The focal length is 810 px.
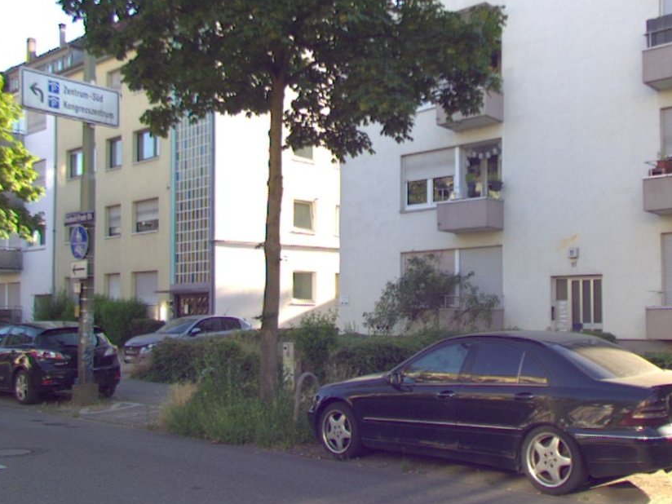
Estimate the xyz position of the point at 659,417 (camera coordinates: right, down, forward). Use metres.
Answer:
(2.70, 1.34, 6.58)

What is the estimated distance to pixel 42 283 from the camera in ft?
126

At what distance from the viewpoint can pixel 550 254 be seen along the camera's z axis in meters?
20.2

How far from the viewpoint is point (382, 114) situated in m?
11.0

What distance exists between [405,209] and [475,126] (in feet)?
10.7

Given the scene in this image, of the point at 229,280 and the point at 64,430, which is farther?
the point at 229,280

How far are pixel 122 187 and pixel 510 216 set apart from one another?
18.2m

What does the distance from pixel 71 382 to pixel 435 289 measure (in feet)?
32.6

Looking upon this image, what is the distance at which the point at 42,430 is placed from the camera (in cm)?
1110

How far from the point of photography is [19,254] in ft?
131

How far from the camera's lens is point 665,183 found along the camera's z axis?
57.0ft

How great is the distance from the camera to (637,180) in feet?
61.4

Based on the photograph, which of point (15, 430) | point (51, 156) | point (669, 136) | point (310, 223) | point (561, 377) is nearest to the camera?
point (561, 377)

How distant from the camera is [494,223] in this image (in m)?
21.0

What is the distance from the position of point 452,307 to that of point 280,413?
12.5m

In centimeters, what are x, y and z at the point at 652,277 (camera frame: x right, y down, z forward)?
(731, 57, 1833)

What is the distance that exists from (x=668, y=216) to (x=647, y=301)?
195 cm

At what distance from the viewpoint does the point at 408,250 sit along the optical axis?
23547mm

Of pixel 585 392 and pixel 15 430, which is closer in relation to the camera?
pixel 585 392

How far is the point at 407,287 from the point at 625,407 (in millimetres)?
15198

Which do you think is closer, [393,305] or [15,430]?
[15,430]

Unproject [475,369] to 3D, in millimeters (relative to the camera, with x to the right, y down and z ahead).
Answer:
(1360, 1107, 7778)

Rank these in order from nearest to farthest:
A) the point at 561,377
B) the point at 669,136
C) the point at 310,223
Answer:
1. the point at 561,377
2. the point at 669,136
3. the point at 310,223
